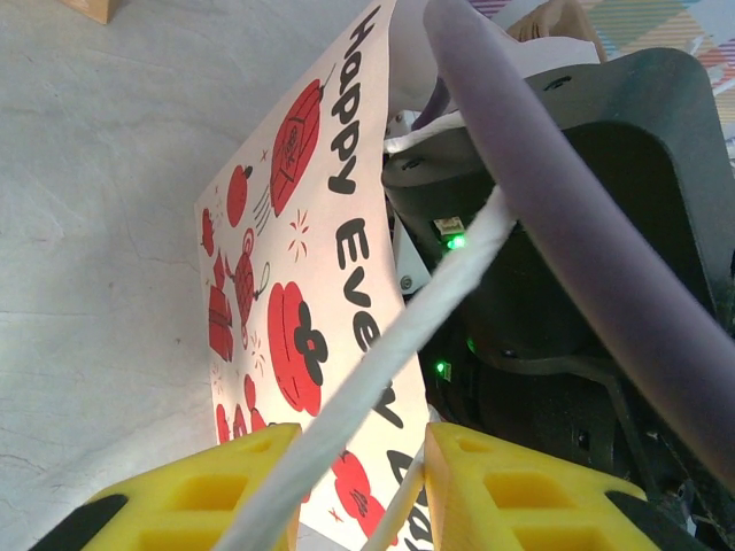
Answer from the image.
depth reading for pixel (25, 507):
26.8 cm
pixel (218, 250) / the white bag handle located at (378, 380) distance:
24.0 cm
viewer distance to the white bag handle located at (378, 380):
6.5 cm
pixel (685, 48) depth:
63.5 cm
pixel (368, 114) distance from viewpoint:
13.1 cm
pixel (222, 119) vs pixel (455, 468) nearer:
Pixel (455, 468)
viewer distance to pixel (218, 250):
28.4 cm
